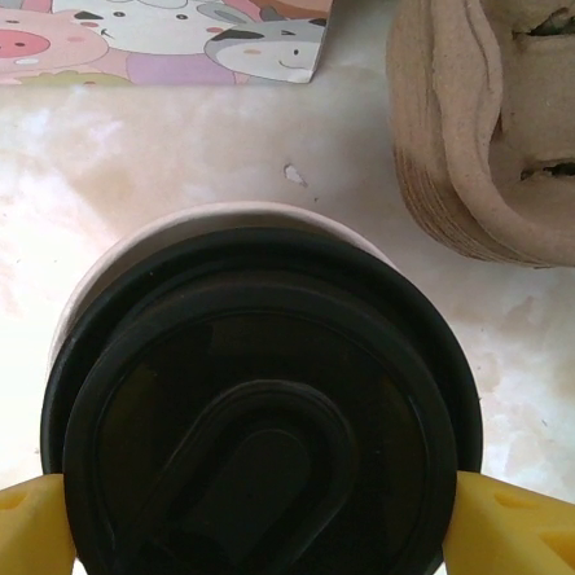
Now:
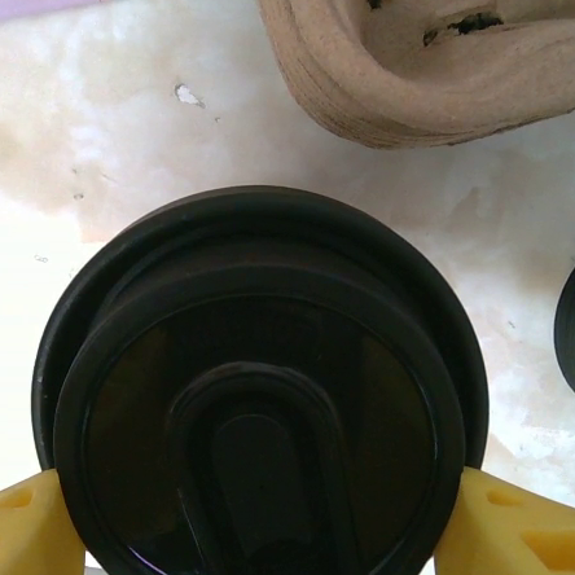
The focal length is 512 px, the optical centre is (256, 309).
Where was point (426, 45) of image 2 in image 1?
[522, 180]
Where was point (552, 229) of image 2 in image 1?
out of view
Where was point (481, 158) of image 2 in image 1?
[539, 272]
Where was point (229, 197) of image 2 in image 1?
moved
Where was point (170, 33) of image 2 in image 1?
[289, 119]
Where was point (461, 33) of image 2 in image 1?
[553, 175]
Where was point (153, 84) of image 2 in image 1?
[265, 160]
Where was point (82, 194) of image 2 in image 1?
hidden
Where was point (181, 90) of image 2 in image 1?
[290, 169]
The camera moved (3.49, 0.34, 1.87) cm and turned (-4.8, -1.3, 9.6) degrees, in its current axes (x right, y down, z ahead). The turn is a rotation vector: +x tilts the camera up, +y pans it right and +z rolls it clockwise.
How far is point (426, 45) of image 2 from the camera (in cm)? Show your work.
In image 1: (522, 180)
Lens distortion: small
Corrected for the turn = (522, 180) rotated by (4.8, 1.3, -9.6) degrees = (515, 86)
Parallax in x = 515 - 426 = 89 px
Pixels from centre = 515 - 256 = 259 px
Depth = (focal length × move right - pixels from centre × move ahead) / parallax = (512 × 3.49 - 259 × 1.87) / 89 = (1786.88 - 484.33) / 89 = 1302.55 / 89 = 14.6 cm
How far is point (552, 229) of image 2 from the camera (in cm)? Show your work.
In image 1: out of view, so can't triangulate
Depth by eye ≈ 19.7 cm
